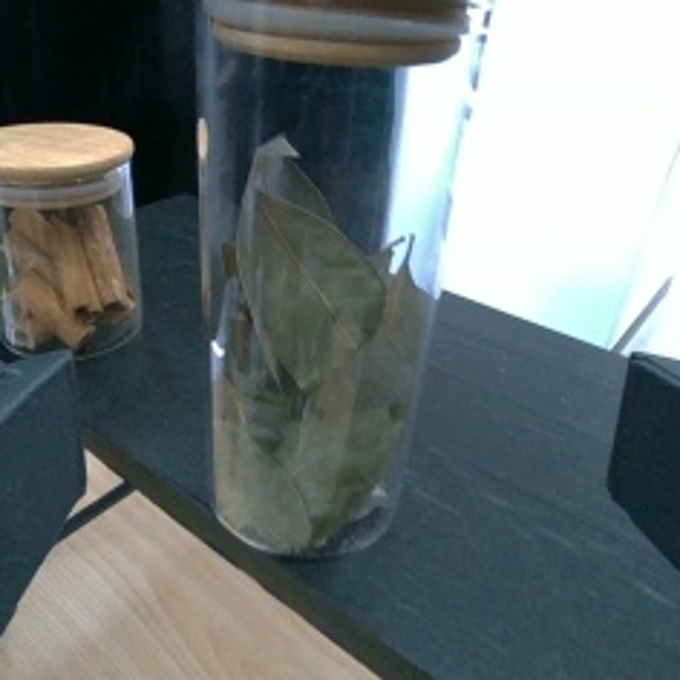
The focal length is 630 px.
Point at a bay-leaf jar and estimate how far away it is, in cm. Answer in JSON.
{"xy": [335, 79], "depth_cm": 12.3}
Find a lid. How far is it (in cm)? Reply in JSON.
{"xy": [38, 151], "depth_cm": 24.1}
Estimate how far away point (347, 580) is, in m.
0.181
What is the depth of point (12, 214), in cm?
23.6
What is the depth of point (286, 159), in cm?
13.6
